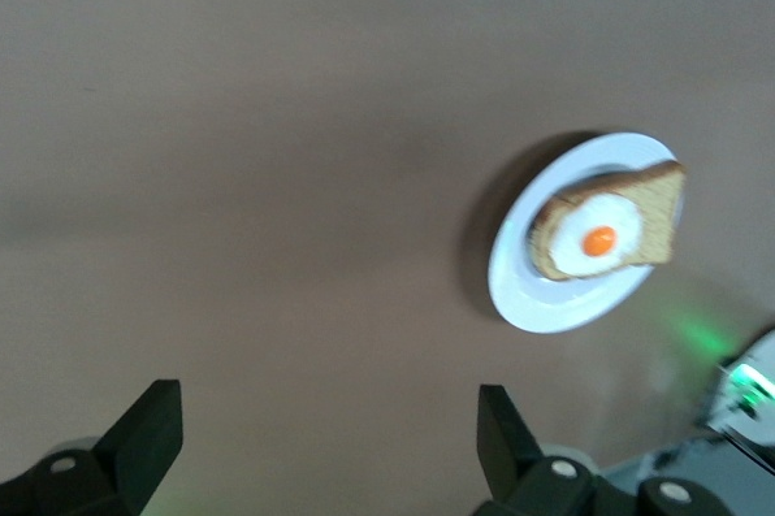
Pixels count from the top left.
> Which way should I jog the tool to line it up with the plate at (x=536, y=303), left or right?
right
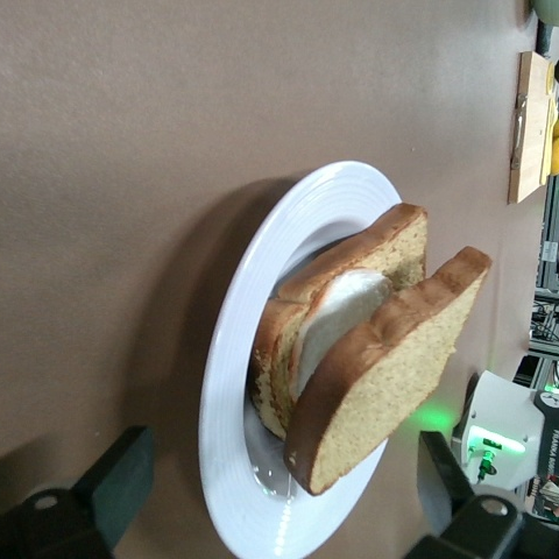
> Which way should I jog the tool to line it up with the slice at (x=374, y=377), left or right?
right
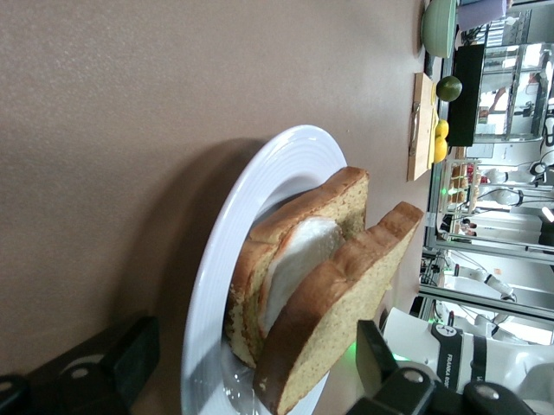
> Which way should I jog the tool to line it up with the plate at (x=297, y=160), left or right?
right
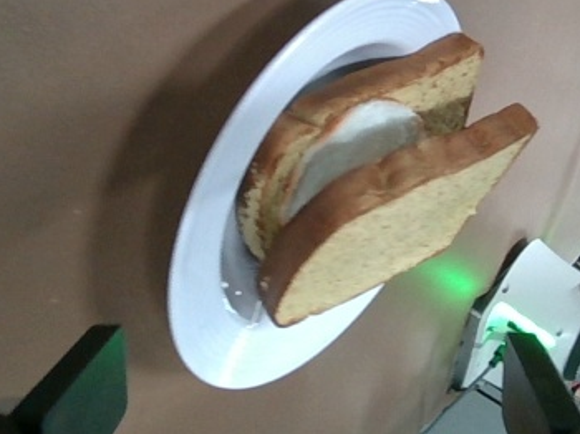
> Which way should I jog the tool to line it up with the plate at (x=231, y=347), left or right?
left
